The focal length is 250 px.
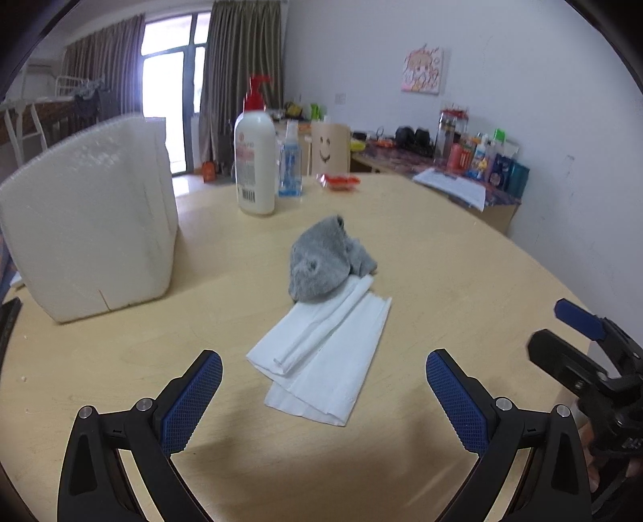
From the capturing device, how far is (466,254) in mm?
306

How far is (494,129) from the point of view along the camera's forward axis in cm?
73.9

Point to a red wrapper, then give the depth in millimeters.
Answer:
(340, 181), 425 millimeters

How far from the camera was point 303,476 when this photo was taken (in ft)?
0.34

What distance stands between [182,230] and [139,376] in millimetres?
219

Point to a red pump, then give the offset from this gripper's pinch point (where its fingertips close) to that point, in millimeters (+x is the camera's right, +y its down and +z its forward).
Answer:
(254,160), offset (-87, -185, 148)

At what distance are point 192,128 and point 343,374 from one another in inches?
146.80

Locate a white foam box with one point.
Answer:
[93, 225]

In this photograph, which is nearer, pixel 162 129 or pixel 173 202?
pixel 162 129

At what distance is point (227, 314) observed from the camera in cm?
19.2

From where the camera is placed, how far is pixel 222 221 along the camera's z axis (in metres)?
0.32

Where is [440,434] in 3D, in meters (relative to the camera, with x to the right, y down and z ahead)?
(0.075, 0.099, 0.124)

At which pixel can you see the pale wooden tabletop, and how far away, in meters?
(462, 281), 0.255 meters

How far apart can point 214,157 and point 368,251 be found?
325.9 cm

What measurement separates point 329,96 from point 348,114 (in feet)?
1.29

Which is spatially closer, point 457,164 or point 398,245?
point 398,245

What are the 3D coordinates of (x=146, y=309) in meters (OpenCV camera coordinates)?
(-0.160, 0.027, 0.182)

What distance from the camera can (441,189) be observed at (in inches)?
21.69

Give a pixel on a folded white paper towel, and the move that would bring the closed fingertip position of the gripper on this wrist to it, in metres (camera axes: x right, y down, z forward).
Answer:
(325,361), offset (0.002, 0.020, 0.029)

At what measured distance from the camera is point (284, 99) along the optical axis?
268.7 cm

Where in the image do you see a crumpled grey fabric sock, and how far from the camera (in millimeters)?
[327,259], 214 millimeters

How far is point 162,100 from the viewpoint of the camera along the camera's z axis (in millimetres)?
2125

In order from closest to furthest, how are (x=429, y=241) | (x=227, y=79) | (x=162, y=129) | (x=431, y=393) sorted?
(x=431, y=393), (x=162, y=129), (x=429, y=241), (x=227, y=79)
